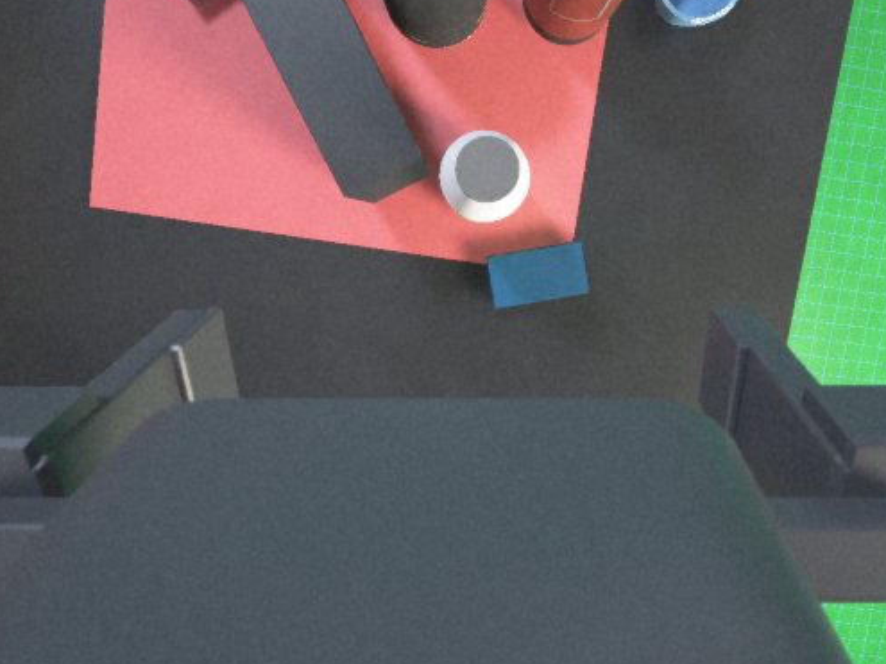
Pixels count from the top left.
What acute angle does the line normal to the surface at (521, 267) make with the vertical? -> 0 deg.
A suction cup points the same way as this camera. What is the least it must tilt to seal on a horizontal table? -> 10 deg.
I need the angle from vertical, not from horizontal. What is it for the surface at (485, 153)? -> 90 deg.
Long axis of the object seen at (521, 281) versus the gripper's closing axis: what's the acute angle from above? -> 9 deg.
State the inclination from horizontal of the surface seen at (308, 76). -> 0 deg.
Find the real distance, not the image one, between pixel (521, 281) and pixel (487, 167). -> 6 inches.
